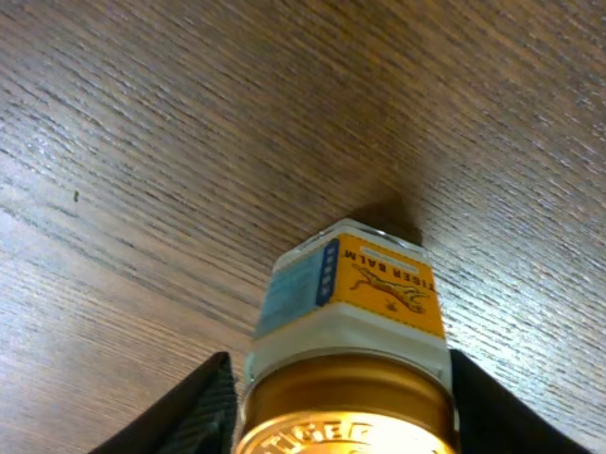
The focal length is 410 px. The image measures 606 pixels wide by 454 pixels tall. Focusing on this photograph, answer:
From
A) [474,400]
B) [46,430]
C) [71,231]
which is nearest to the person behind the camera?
[474,400]

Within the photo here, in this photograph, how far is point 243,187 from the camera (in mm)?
102

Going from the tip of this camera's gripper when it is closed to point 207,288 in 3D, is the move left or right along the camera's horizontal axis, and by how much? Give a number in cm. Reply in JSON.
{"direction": "left", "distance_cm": 3.5}

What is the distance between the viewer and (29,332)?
0.143 m

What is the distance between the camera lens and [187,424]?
6.8cm

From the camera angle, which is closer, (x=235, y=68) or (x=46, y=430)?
(x=235, y=68)

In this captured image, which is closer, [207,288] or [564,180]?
[564,180]

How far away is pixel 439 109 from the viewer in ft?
0.277

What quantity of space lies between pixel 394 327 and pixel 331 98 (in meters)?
0.049

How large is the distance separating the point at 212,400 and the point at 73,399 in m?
0.111

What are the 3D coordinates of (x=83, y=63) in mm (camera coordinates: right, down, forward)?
(-46, -35, 91)

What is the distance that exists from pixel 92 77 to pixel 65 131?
16 mm

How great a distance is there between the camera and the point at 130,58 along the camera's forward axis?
8.9 centimetres

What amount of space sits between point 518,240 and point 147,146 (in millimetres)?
93

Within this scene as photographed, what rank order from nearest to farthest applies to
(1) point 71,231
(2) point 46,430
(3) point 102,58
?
(3) point 102,58 < (1) point 71,231 < (2) point 46,430

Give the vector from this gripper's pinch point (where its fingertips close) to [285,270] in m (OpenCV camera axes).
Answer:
(-0.012, -0.023, 0.004)

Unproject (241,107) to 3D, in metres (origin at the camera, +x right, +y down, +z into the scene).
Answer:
(-0.013, -0.026, 0.091)

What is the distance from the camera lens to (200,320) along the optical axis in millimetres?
129

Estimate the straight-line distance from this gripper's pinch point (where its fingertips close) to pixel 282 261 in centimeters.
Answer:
3.1

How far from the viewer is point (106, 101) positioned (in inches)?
3.75

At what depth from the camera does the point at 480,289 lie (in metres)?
0.108

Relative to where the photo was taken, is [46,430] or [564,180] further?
[46,430]

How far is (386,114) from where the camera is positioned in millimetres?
87

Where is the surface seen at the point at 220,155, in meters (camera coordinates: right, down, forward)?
(-0.019, -0.017, 0.098)

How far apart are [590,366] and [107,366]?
0.158 metres

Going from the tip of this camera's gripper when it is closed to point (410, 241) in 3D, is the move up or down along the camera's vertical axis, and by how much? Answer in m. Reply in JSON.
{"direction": "up", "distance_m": 0.030}

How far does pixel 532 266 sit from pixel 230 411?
8.2 cm
